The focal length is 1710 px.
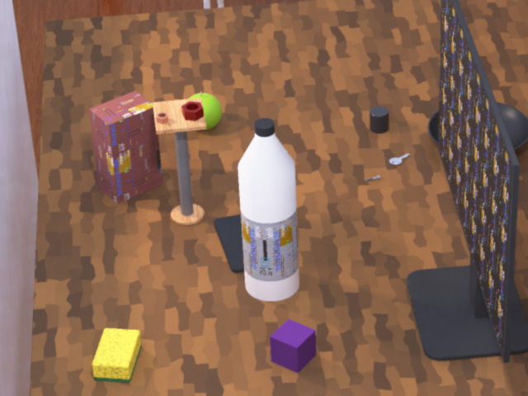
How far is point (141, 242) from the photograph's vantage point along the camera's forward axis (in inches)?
113.63

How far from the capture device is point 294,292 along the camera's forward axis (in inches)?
108.56

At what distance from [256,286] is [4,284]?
476 mm

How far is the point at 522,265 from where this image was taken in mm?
2793

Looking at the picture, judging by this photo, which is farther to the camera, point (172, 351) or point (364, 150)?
point (364, 150)

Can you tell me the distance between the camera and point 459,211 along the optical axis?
8.760 feet

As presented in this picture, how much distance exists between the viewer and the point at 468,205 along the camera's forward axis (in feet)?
8.49

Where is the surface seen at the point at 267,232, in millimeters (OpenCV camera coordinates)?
(6, 53, 2664)

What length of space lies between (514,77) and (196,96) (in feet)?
2.02

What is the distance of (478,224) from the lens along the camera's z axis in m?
2.51

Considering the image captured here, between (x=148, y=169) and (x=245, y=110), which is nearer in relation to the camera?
(x=148, y=169)

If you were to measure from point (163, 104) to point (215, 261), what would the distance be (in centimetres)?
27.6

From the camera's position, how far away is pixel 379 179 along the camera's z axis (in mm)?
3007

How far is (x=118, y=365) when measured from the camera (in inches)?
101.59

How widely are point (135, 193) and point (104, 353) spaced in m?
0.46

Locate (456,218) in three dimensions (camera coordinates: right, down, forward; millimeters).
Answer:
(327, 34, 2906)

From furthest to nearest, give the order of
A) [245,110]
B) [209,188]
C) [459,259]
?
[245,110], [209,188], [459,259]
